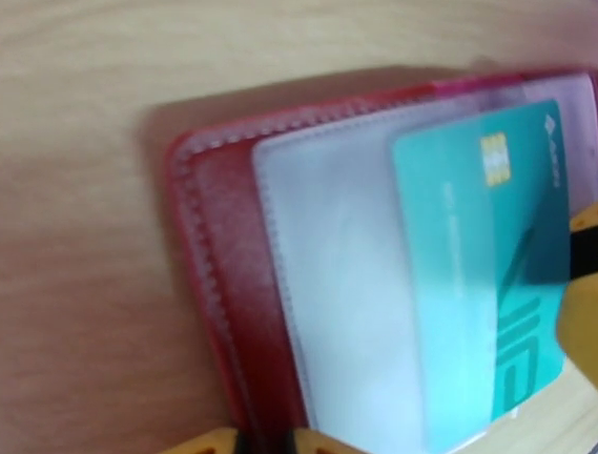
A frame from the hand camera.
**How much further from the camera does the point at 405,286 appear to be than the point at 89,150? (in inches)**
Approximately 0.9 inches.

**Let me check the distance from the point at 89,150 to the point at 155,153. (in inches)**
Roughly 0.5 inches.

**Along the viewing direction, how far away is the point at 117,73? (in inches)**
Looks like 2.7 inches.

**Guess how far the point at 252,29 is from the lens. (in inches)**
It's 3.1 inches away.

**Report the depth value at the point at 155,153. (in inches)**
Depth: 2.9 inches.

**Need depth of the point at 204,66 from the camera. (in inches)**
About 3.0 inches from the camera.

